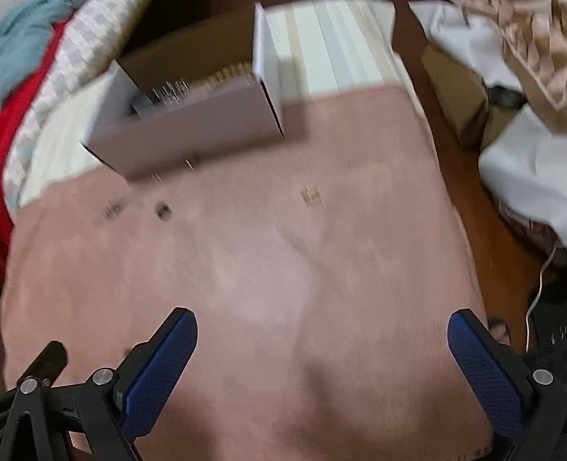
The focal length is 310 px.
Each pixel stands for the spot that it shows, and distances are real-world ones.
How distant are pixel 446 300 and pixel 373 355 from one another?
6.3 centimetres

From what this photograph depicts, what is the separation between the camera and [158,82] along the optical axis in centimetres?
32.0

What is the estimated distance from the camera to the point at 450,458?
0.470 feet

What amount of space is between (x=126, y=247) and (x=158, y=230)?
40 millimetres

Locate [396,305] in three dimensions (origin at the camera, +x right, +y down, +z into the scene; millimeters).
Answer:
(76, 52, 193)

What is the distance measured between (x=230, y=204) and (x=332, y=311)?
0.395ft

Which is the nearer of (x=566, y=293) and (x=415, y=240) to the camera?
(x=415, y=240)

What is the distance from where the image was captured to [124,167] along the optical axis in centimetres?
28.3

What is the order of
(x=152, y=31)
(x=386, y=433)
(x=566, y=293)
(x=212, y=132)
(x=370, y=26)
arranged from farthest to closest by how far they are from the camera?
(x=152, y=31) > (x=566, y=293) > (x=370, y=26) > (x=212, y=132) > (x=386, y=433)

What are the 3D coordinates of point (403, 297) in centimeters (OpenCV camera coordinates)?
(8.1, 4.6, 19.4)

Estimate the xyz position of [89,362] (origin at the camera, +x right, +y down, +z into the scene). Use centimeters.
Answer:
(-19.7, 12.9, 23.8)

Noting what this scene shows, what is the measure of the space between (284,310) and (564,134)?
0.650 m

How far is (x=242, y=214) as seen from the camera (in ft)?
0.813

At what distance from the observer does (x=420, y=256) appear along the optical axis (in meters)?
0.200

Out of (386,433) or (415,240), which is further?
(415,240)

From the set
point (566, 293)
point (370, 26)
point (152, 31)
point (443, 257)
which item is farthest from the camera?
point (152, 31)

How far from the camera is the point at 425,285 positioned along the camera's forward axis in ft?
0.632

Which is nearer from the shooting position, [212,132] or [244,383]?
[244,383]

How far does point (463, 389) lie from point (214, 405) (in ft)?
0.585

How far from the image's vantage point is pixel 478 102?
0.514m

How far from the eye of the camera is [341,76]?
0.276 m

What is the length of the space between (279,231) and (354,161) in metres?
0.083

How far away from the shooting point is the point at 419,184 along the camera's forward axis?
8.60 inches
